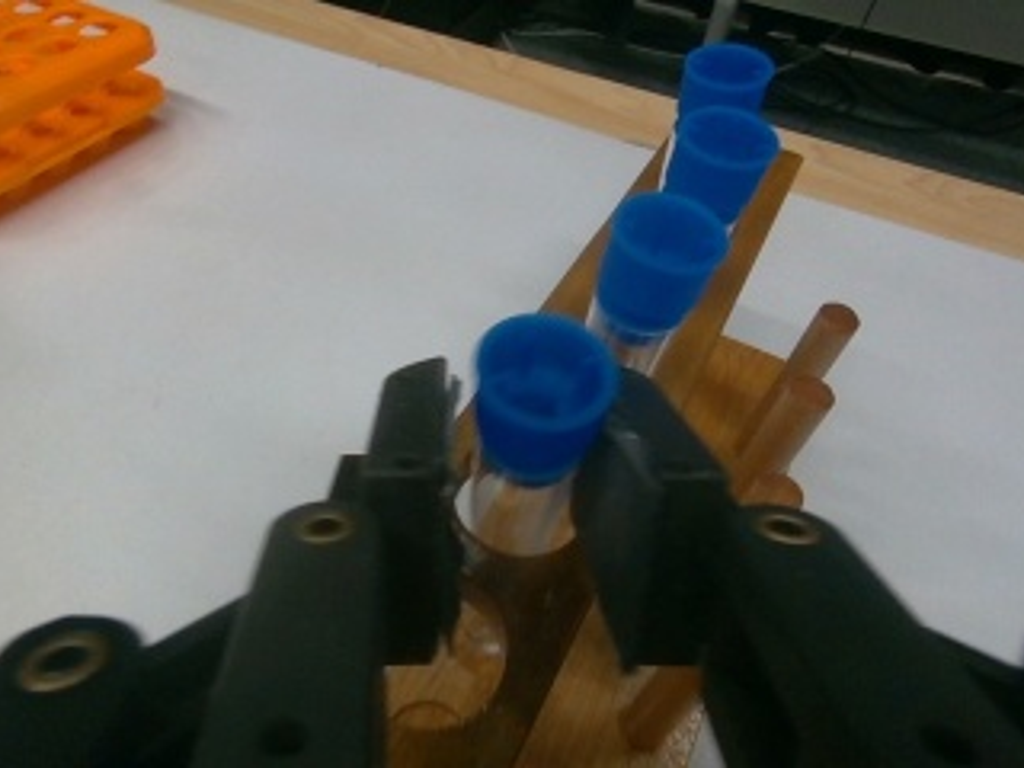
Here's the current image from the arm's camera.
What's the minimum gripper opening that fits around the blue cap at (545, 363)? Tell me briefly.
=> Maybe 1.6 cm.
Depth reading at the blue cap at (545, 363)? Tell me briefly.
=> 8.5 cm.
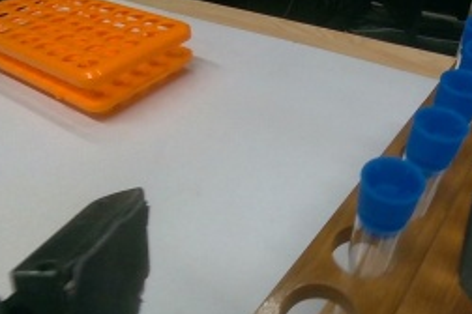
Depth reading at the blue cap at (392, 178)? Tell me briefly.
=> 11.0 cm.
